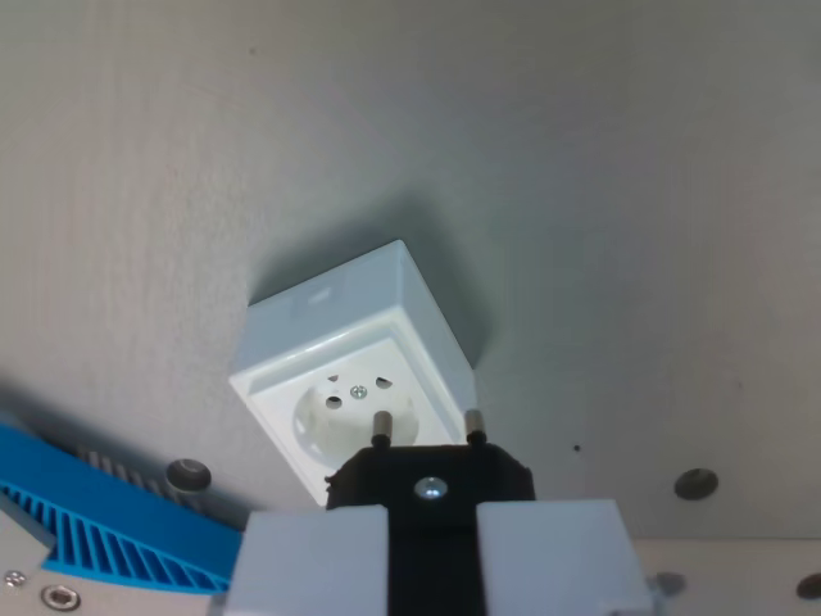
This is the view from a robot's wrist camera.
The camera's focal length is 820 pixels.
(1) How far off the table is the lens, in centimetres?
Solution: 25.0 cm
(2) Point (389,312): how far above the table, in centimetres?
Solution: 4.2 cm
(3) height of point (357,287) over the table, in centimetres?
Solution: 2.1 cm
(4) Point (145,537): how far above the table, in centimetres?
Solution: 2.9 cm
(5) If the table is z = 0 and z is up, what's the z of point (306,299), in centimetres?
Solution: 1.5 cm
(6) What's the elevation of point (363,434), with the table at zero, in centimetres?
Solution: 3.2 cm
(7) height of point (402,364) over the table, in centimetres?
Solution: 4.6 cm
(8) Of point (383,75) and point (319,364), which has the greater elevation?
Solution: point (319,364)
